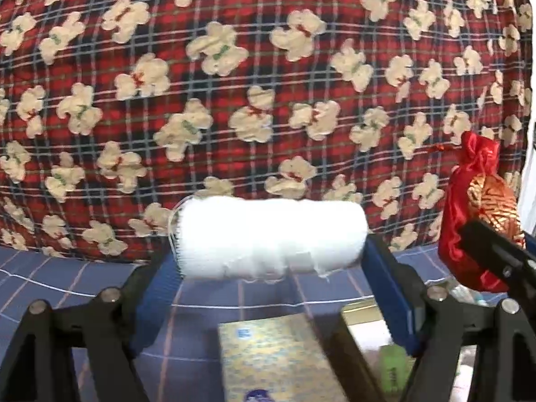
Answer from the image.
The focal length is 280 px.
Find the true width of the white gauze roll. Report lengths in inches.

1.3 in.

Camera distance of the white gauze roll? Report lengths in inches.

4.0 in.

